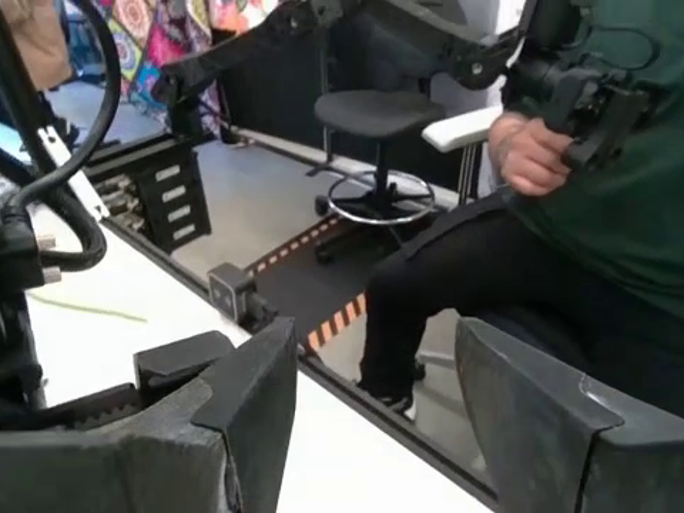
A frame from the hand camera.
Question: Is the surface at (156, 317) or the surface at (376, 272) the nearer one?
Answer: the surface at (156, 317)

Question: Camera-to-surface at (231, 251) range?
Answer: approx. 201.5 cm

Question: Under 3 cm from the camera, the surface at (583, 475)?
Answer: no

